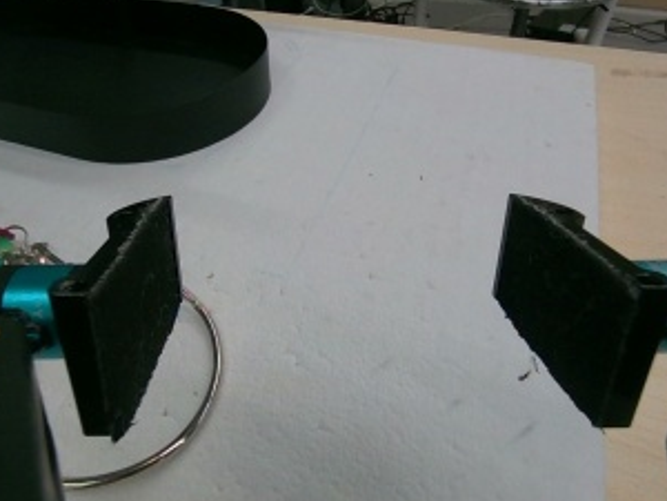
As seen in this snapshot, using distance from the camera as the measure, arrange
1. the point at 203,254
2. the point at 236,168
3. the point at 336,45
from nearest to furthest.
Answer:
the point at 203,254 < the point at 236,168 < the point at 336,45

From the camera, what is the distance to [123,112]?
0.985 feet

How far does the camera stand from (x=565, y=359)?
0.292 feet

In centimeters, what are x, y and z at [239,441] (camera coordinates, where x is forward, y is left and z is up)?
(15.3, 3.1, -6.2)

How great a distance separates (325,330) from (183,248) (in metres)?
0.078

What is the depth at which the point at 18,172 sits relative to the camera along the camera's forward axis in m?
0.255

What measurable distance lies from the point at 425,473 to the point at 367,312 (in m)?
0.062

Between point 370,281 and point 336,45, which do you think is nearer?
point 370,281

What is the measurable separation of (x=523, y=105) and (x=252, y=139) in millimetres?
166

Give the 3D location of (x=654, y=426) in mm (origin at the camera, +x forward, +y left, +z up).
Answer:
(160, -102, -56)

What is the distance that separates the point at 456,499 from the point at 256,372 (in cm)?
7.5

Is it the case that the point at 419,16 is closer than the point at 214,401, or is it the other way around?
the point at 214,401

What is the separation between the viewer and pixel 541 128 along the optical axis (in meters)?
0.284

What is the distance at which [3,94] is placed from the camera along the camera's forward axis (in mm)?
318

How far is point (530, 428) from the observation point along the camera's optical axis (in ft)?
0.519

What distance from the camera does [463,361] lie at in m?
0.175

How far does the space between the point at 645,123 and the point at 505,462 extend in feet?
0.794

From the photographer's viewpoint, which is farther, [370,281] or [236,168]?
[236,168]

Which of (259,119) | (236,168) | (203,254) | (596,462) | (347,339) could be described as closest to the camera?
(596,462)

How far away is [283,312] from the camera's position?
190mm

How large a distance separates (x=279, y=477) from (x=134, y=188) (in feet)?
0.548

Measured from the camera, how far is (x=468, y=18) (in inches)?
79.91

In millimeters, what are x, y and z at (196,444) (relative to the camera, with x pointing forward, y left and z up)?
(152, 44, -62)
